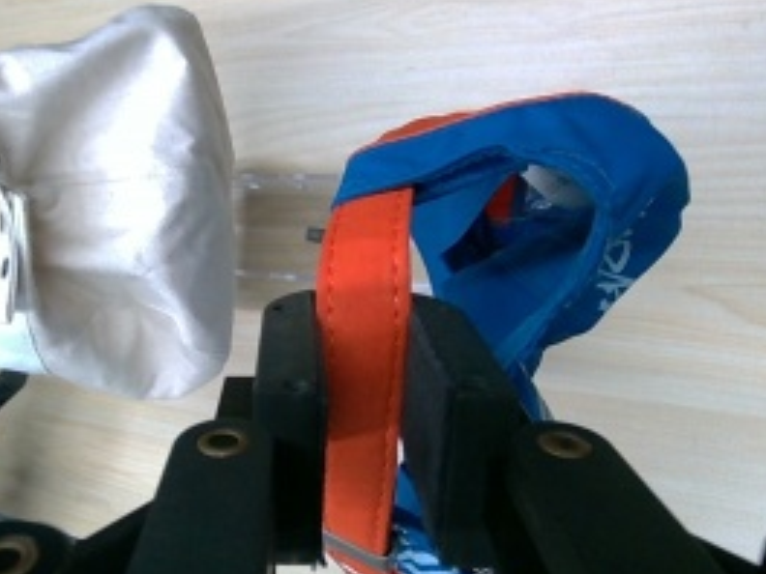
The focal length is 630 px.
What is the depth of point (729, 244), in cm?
35.9
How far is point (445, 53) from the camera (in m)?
0.424
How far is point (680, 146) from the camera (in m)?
0.369
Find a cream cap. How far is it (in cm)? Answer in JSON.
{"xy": [94, 230], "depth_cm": 27.2}
